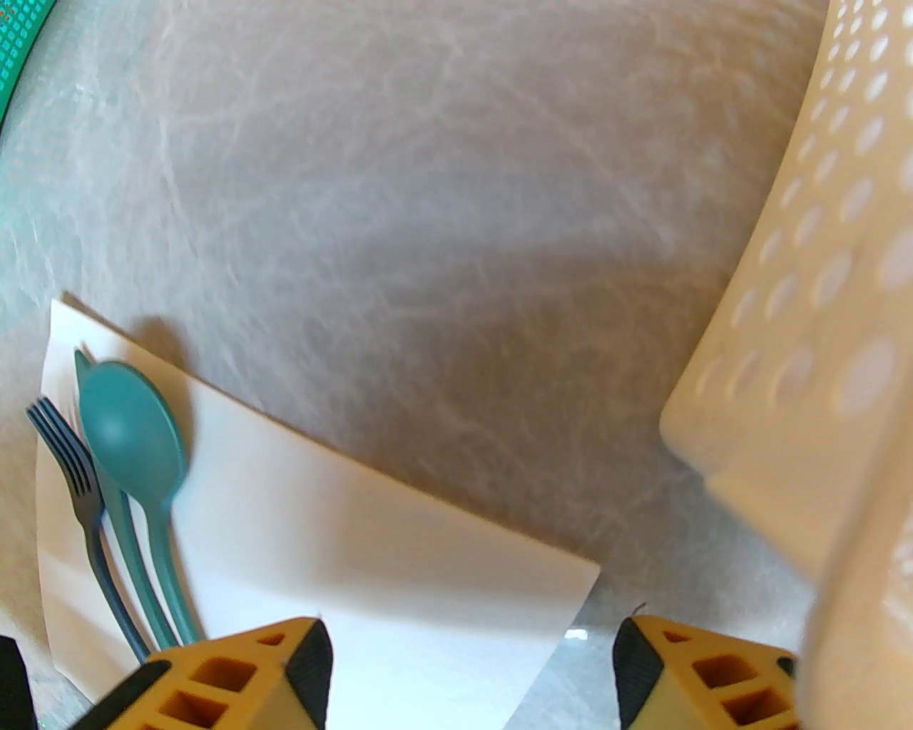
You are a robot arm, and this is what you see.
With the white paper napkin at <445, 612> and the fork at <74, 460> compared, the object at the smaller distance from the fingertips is the white paper napkin.
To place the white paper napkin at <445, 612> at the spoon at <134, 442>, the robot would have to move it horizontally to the left in the image.
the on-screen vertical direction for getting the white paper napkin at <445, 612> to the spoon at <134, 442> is up
